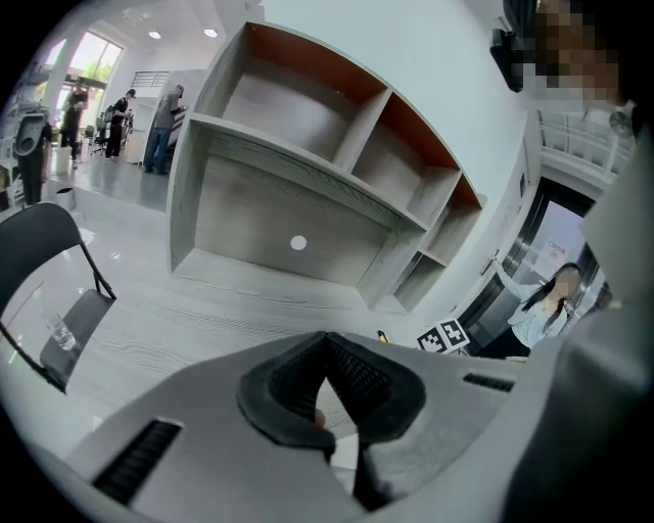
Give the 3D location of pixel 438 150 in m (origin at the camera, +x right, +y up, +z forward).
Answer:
(0.315, 0.299, 0.314)

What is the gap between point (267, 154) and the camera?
0.315 m

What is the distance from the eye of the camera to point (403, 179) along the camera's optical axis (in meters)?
0.443

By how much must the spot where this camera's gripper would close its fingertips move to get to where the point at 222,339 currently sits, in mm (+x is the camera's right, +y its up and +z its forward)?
(-196, -96, 126)

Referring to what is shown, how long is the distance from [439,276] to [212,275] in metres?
0.810

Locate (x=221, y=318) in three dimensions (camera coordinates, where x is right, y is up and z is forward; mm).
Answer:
(-210, -121, 270)

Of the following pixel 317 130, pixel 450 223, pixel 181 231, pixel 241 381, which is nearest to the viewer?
pixel 241 381

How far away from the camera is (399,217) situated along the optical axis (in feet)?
1.630

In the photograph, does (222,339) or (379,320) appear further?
(379,320)

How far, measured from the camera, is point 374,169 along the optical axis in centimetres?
40.7

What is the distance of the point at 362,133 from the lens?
24.8cm

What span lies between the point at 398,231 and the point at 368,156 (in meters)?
0.270

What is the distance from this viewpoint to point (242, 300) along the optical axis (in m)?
0.334

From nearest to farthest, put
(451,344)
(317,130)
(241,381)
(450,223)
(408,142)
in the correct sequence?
(241,381), (451,344), (317,130), (408,142), (450,223)

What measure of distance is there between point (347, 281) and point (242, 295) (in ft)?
1.311

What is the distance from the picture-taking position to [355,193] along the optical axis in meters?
0.416

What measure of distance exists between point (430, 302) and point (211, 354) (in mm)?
1229

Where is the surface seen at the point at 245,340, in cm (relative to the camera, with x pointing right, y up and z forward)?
(-15.1, -15.8, 25.8)

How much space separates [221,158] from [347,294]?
0.579m

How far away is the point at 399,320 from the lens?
55.9cm

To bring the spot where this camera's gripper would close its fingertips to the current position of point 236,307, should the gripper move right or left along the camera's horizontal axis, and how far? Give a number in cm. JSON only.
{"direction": "left", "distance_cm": 20.4}

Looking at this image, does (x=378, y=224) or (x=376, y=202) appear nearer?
(x=376, y=202)

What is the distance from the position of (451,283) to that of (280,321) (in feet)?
3.798

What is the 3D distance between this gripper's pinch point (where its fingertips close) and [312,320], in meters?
0.294

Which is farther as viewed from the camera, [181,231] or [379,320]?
[379,320]

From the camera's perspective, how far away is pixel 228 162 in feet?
1.011

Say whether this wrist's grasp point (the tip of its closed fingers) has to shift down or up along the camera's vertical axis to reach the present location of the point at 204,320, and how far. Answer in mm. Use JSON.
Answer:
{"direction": "down", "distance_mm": 67}
